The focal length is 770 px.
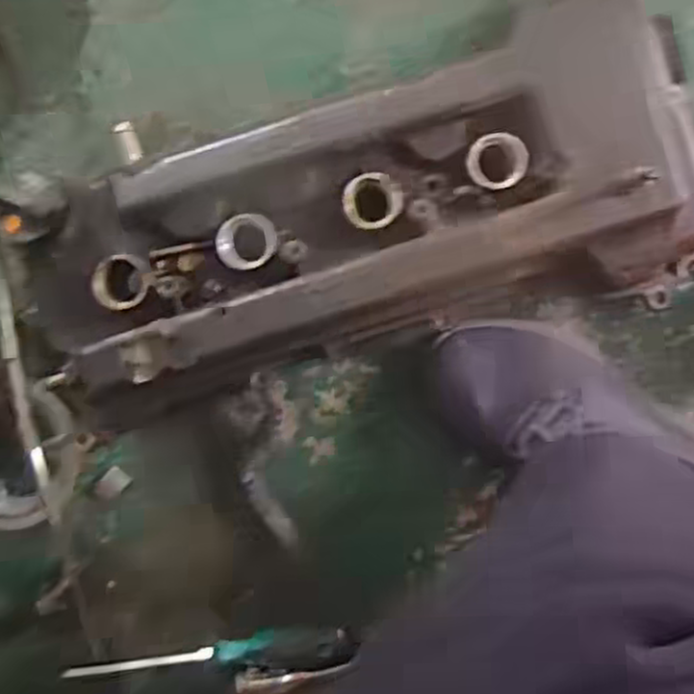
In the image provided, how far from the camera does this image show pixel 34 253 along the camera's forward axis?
1.694 feet

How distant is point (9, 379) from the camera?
572 mm

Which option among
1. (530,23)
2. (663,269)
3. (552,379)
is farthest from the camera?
(552,379)

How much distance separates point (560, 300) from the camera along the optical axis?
57.5 centimetres

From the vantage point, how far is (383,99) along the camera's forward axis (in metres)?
0.53

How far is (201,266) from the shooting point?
0.52 meters

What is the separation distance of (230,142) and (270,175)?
3.4 cm

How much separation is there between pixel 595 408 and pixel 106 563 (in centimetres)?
38.3

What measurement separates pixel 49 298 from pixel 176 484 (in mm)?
187

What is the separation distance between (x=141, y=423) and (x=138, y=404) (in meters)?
0.02

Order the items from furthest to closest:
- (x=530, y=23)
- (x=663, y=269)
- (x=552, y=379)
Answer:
(x=552, y=379)
(x=663, y=269)
(x=530, y=23)

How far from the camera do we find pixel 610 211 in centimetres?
47.2

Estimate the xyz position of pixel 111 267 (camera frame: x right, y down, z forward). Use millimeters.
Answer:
(-160, -54, 530)

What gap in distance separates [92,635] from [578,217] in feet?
1.53

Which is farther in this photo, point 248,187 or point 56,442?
point 56,442

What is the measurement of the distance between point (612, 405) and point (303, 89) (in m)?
0.31

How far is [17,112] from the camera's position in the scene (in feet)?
1.93

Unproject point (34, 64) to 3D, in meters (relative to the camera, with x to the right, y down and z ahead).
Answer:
(-0.240, -0.218, 0.598)

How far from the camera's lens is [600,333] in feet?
1.89

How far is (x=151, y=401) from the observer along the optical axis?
60.9 centimetres

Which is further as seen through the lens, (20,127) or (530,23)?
(20,127)

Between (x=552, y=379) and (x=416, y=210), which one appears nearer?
(x=416, y=210)

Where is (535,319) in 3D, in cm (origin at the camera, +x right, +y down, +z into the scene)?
(14.4, -2.1, 58.1)
